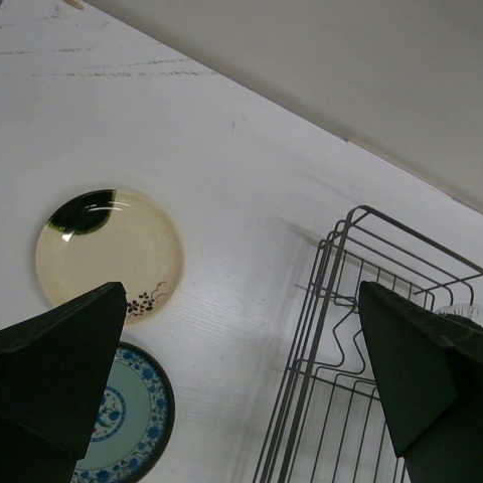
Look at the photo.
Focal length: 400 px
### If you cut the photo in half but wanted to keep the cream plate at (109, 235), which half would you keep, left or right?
left

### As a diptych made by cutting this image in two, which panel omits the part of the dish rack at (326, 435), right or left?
left

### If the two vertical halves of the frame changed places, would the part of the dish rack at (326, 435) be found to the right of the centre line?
no

